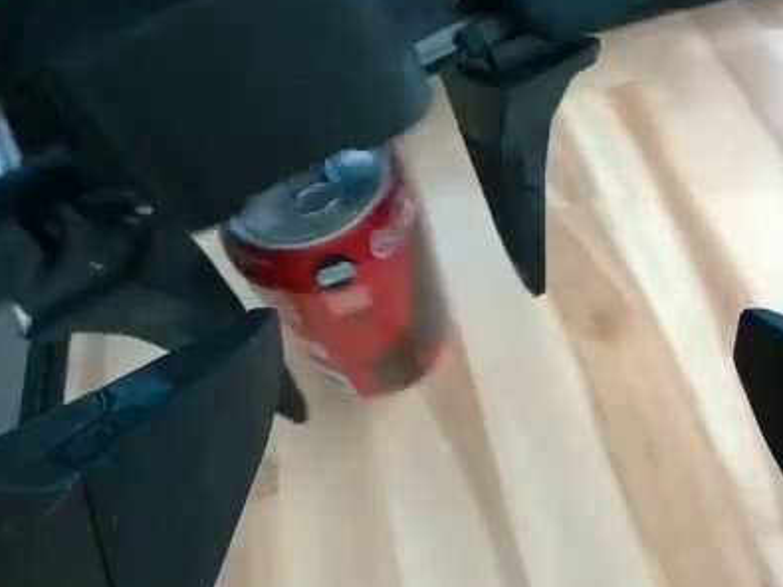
To be level with the red can, the gripper must still advance 79 millimeters.
The left/right displacement of the red can relative to the tool tip is 50 millimeters to the left.
